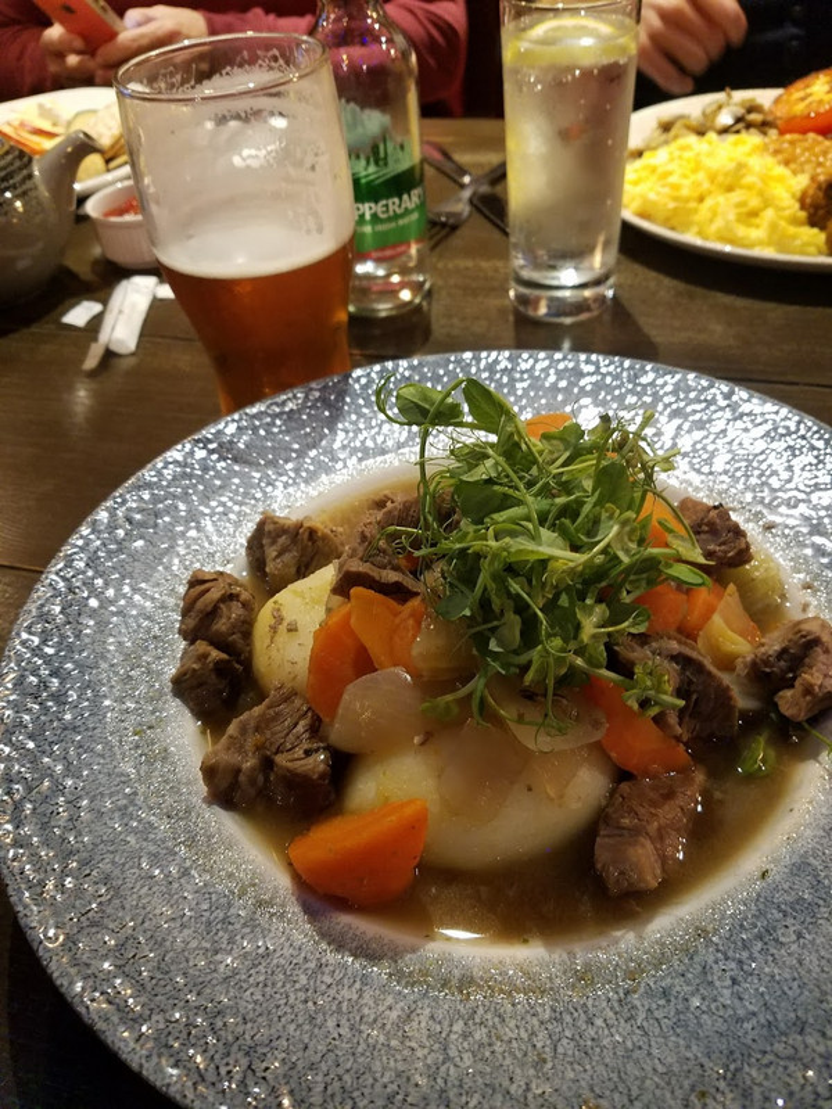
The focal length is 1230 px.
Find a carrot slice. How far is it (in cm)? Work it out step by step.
Pixel: (364, 853)
Endpoints: (298, 874), (426, 832)
Size in the image = sqrt((426 - 298)^2 + (874 - 832)^2) = 135 px
True size ≈ 3.7 cm
Depth = focal length * true size / size in the image = 1230 * 3.7 / 135 = 33.7 cm
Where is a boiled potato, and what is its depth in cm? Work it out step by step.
Pixel: (487, 793)
Endpoints: (345, 788), (603, 799)
Size in the image = sqrt((603 - 345)^2 + (799 - 788)^2) = 258 px
True size ≈ 7.6 cm
Depth = focal length * true size / size in the image = 1230 * 7.6 / 258 = 36.2 cm
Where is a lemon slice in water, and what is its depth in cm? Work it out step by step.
Pixel: (572, 42)
Endpoints: (506, 46), (635, 38)
Size in the image = sqrt((635 - 506)^2 + (46 - 38)^2) = 129 px
True size ≈ 5.5 cm
Depth = focal length * true size / size in the image = 1230 * 5.5 / 129 = 52.4 cm
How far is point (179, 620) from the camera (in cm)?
40.7
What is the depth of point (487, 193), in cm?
70.9
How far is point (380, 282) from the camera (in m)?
0.607
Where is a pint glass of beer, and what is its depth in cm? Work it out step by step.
Pixel: (246, 203)
Endpoints: (212, 39), (284, 388)
Size in the image = sqrt((284 - 212)^2 + (388 - 39)^2) = 356 px
True size ≈ 14.0 cm
Depth = focal length * true size / size in the image = 1230 * 14.0 / 356 = 48.4 cm
